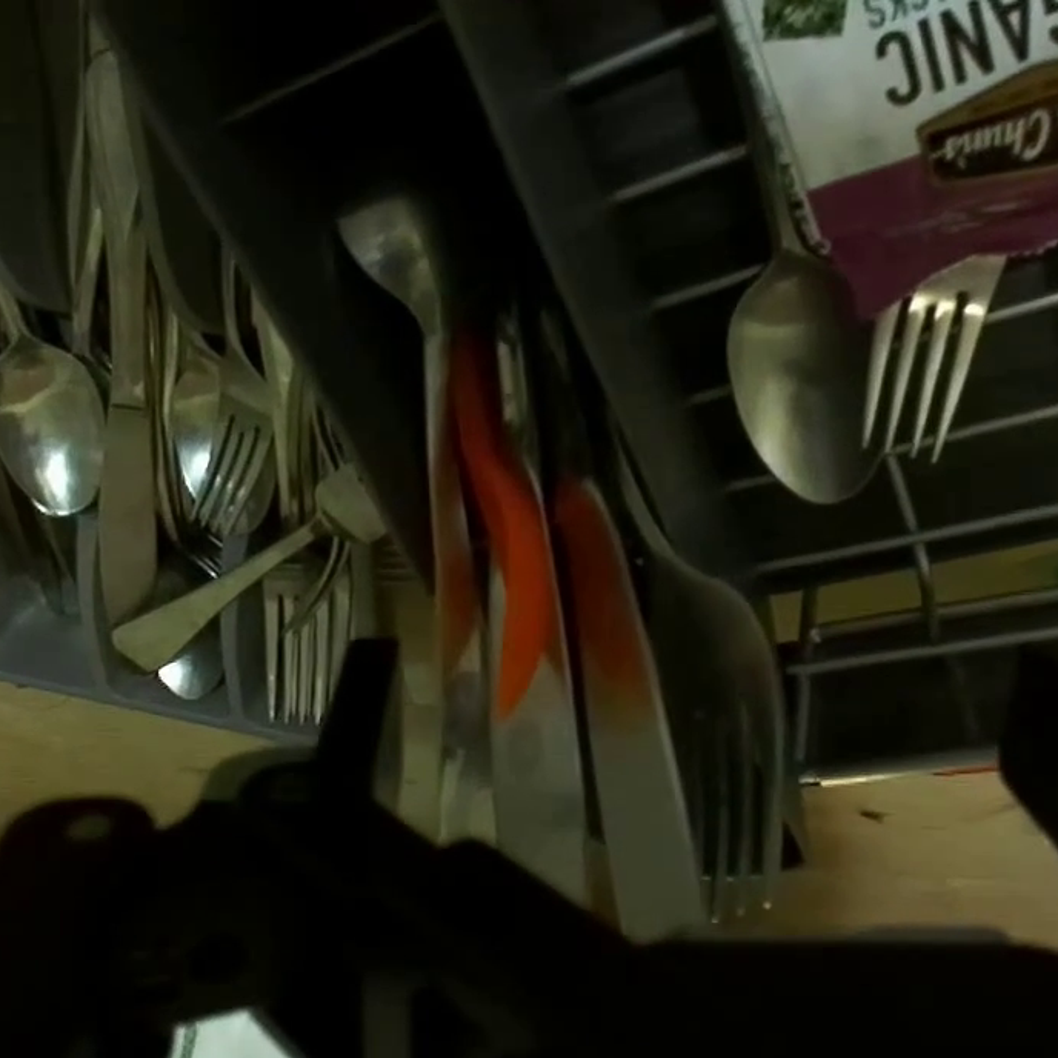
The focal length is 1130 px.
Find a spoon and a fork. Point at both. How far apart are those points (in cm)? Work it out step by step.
Spoon: pixel (795, 355), depth ≈ 28.5 cm
Fork: pixel (940, 317), depth ≈ 26.7 cm
Gap in the image plane ≈ 3.0 cm
Depth gap = 28.5 - 26.7 = 1.8 cm
Distance = sqrt(gap in the image plane^2 + depth gap^2) = sqrt(3.0^2 + 1.8^2) = 3.5 cm
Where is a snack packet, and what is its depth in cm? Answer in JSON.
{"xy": [980, 120], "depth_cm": 21.8}
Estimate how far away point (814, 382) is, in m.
0.288
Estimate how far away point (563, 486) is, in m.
0.228
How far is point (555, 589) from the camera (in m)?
0.223
